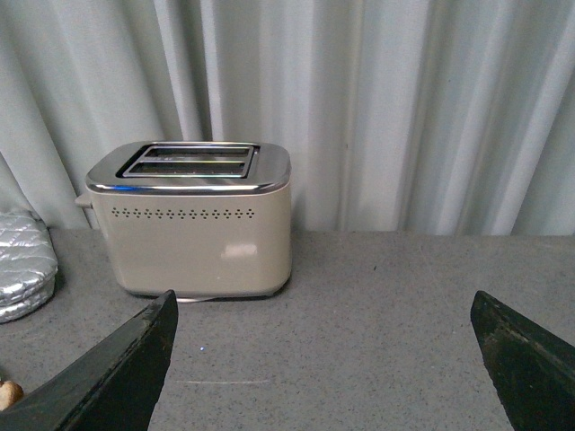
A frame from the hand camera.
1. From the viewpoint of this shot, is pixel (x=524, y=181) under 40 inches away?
Yes.
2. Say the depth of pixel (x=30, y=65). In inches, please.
21
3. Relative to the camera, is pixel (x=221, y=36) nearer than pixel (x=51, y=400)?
No.
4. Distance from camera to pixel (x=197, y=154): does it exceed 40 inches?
No.
